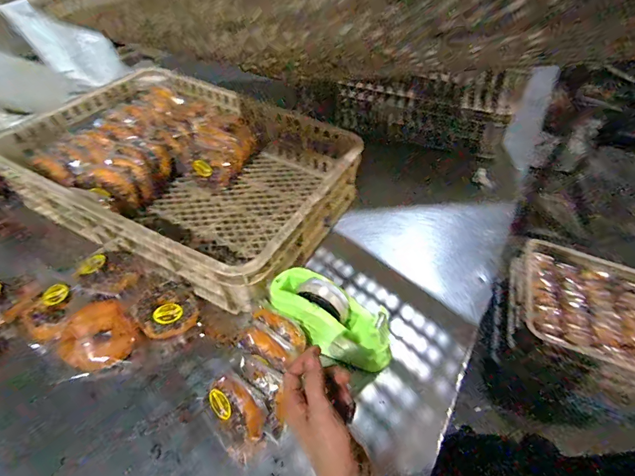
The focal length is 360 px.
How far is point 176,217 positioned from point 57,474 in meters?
0.454

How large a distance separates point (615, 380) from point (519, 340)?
295 millimetres

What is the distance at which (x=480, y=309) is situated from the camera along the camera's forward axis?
645 millimetres

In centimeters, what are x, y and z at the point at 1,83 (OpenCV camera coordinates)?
(-174.3, -86.3, 218.2)

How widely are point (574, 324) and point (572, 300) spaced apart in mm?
117

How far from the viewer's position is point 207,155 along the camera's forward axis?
0.792 meters

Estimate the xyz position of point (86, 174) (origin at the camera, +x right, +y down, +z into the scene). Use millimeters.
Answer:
(-440, -122, 739)

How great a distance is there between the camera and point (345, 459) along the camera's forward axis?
0.319 meters

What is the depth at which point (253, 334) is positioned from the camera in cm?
51.5

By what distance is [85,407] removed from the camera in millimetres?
557

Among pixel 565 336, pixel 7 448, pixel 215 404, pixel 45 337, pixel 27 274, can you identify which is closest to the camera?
pixel 215 404

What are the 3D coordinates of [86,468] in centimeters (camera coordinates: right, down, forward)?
(-30.1, 30.4, 50.7)

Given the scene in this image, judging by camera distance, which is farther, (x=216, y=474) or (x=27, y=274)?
(x=27, y=274)

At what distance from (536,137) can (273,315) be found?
1354 millimetres

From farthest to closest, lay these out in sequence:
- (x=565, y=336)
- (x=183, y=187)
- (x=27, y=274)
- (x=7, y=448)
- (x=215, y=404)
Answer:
(x=565, y=336), (x=183, y=187), (x=27, y=274), (x=7, y=448), (x=215, y=404)

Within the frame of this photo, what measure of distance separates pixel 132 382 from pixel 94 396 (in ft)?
0.174

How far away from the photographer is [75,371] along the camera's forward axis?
583mm

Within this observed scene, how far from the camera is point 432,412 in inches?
20.96

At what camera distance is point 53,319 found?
60.4 centimetres

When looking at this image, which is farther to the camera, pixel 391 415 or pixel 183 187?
pixel 183 187

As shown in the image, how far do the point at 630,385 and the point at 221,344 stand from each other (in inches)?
49.39

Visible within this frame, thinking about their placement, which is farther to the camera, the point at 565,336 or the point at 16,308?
the point at 565,336

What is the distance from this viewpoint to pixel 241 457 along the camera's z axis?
18.89 inches
